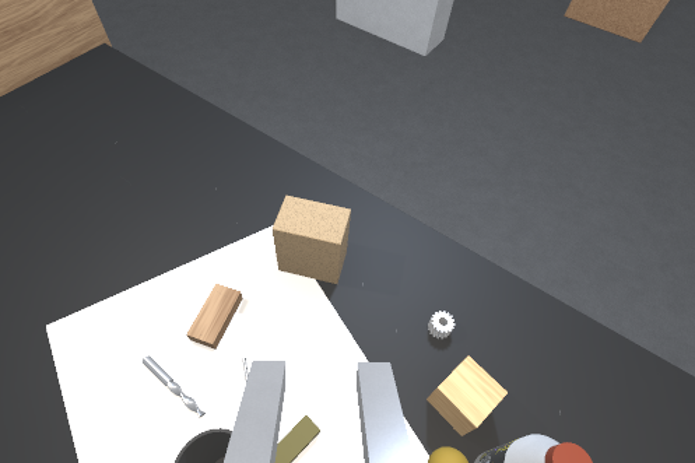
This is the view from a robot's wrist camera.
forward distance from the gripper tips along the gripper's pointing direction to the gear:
30cm
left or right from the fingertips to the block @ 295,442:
Left
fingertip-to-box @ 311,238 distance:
32cm
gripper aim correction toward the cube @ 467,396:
Right 15cm, down 19cm
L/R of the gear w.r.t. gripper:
Right
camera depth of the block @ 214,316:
50cm
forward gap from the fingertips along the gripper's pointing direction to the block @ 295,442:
20cm
